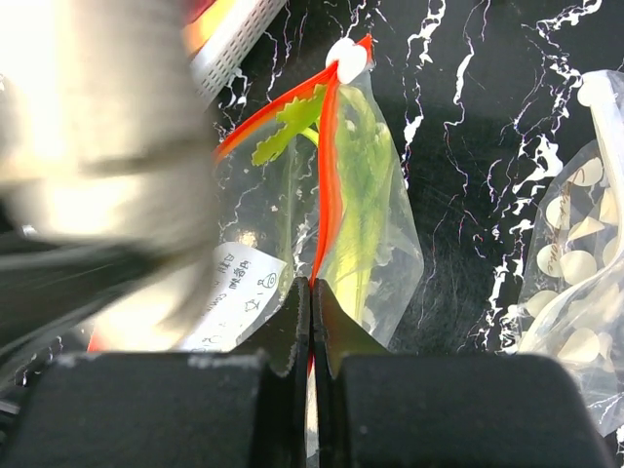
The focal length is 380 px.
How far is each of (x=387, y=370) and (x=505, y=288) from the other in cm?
36.1

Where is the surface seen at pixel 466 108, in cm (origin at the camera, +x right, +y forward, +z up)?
(14.2, 35.8, 12.2)

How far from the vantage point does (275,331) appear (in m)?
0.093

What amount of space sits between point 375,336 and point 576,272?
0.179m

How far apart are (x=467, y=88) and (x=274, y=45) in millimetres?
196

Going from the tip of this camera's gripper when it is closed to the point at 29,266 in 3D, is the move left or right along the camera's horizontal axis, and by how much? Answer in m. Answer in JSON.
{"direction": "left", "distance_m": 0.055}

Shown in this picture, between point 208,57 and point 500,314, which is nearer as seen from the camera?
point 208,57

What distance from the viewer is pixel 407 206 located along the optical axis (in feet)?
1.192

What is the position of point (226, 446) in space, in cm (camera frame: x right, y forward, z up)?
(-0.7, 3.0, -1.6)

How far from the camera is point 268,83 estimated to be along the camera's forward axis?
390 mm

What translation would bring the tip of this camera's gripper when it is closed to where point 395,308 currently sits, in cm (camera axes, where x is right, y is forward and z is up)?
(7.8, 21.6, -4.8)

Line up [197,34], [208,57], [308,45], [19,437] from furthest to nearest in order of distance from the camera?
[308,45] → [197,34] → [208,57] → [19,437]

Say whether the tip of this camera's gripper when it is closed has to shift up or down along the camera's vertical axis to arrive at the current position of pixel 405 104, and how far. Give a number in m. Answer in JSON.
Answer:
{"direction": "up", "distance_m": 0.148}

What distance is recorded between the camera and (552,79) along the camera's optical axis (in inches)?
13.61

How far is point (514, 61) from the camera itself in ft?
1.152

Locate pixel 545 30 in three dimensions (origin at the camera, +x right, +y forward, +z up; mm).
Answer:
(211, 347, 191)

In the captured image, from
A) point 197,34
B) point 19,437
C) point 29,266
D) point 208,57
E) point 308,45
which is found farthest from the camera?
point 308,45

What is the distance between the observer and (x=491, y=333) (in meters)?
0.352

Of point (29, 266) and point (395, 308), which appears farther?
point (395, 308)

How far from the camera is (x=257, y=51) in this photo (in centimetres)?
39.2

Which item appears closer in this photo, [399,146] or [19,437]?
[19,437]

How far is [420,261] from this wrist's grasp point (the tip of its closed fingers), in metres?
0.236

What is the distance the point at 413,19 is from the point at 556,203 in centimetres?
21.7

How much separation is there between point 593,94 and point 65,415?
0.311 m

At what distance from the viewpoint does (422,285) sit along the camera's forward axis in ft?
1.191

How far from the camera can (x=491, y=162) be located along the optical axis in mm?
354

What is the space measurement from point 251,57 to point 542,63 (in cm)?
28.1
